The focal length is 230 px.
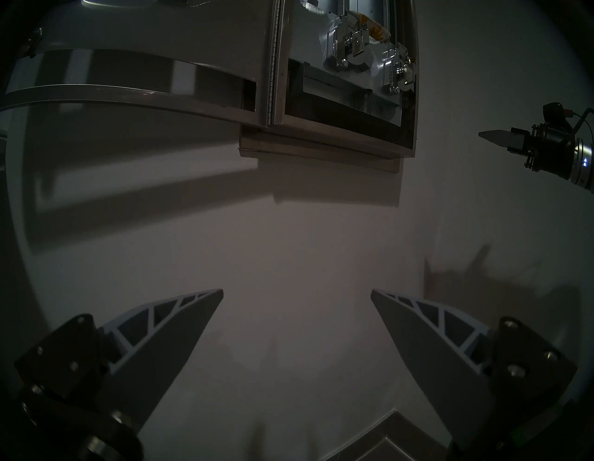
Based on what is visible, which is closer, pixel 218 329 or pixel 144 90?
pixel 144 90

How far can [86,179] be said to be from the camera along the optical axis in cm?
20.3

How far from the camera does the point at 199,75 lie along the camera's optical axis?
0.747 ft

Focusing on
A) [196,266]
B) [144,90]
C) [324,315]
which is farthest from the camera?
[324,315]

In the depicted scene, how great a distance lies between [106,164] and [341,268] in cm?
39.5

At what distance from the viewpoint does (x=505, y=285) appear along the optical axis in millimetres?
477

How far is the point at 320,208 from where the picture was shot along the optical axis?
0.377m

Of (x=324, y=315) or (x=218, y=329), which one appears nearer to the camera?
(x=218, y=329)

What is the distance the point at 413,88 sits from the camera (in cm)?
37.4

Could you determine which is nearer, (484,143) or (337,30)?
(337,30)

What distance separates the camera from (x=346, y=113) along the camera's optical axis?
311 mm

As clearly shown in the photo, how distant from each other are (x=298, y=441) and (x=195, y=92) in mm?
729

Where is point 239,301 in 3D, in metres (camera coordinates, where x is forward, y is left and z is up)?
(0.329, 0.085, -0.104)

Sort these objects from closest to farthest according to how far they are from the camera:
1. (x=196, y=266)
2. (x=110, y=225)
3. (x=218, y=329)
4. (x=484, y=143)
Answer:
(x=110, y=225)
(x=196, y=266)
(x=218, y=329)
(x=484, y=143)

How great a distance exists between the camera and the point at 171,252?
26.7cm

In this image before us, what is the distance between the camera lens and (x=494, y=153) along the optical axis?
482 mm

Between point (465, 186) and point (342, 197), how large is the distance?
404mm

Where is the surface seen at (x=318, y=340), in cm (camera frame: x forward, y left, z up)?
(44.0, -4.5, -21.9)

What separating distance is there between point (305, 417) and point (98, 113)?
663mm

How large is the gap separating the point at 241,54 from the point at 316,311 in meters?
0.410

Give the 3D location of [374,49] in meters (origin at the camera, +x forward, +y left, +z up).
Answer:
(0.328, -0.128, 0.299)

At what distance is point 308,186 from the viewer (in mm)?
355
